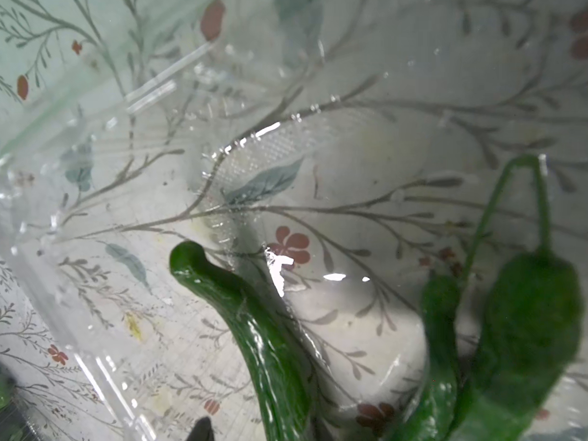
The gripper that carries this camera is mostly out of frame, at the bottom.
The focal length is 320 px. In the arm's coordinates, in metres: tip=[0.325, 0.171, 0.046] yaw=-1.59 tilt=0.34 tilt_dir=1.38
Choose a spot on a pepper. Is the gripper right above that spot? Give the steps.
Pepper: pixel (273, 351)
Where the gripper would land: (286, 381)
Gap right in the image: about -0.005 m
Gap up in the image: about 0.011 m
Image right, in the arm's axes = (cos(yaw), sin(yaw)) = (cos(-1.59), sin(-1.59)) = (-0.019, -1.000)
Image up, in the arm's axes = (-sin(yaw), cos(yaw)) = (1.000, -0.019)
Move = gap right * image right + gap up * image up = -0.005 * (-0.019, -1.000) + 0.011 * (1.000, -0.019) = (0.011, 0.005) m
New position = tip + move = (0.325, 0.171) + (0.011, 0.005) = (0.336, 0.176) m
Length of the move = sqrt(0.011^2 + 0.005^2) = 0.012 m
Lined up (within 0.02 m)? 0.012 < 0.02, so yes
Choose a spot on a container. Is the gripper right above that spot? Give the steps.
Container: pixel (308, 117)
Where the gripper would land: (286, 381)
Gap right in the image: about -0.001 m
Gap up in the image: about 0.081 m
Image right, in the arm's axes = (cos(yaw), sin(yaw)) = (cos(-1.59), sin(-1.59)) = (-0.019, -1.000)
Image up, in the arm's axes = (-sin(yaw), cos(yaw)) = (1.000, -0.019)
Move = gap right * image right + gap up * image up = -0.001 * (-0.019, -1.000) + 0.081 * (1.000, -0.019) = (0.081, -0.001) m
New position = tip + move = (0.325, 0.171) + (0.081, -0.001) = (0.406, 0.170) m
Length of the move = sqrt(0.081^2 + (-0.001)^2) = 0.081 m
Lined up (within 0.02 m)? 0.081 >= 0.02, so no
